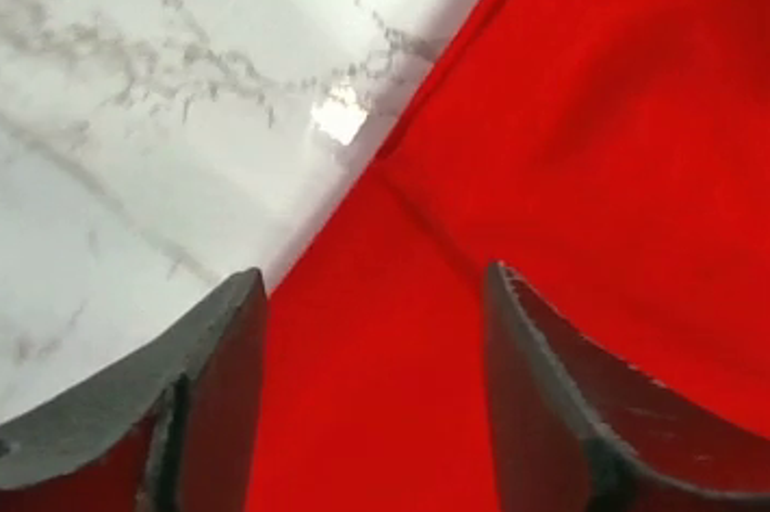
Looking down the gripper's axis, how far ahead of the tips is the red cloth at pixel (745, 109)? I'd say 82 millimeters.
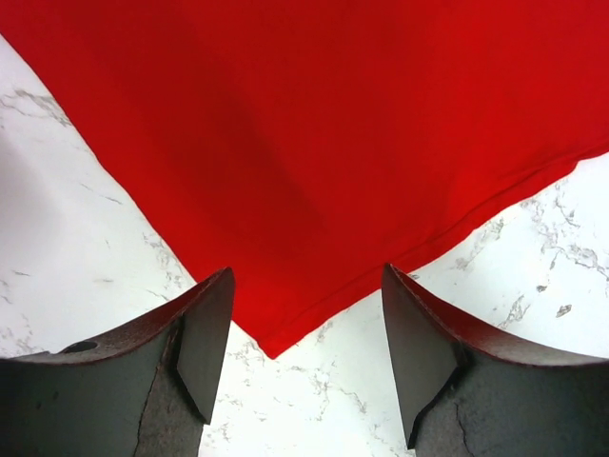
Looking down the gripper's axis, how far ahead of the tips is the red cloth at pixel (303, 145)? I'd say 70 millimeters.
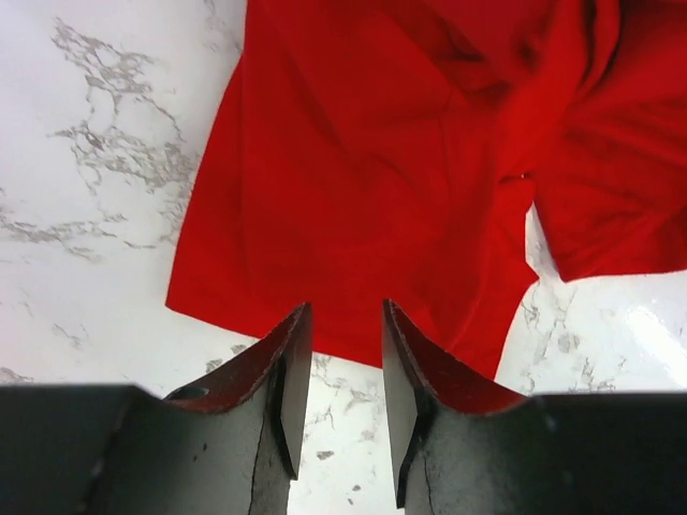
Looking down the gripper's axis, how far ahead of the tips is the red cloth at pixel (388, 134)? I'd say 48 millimeters.
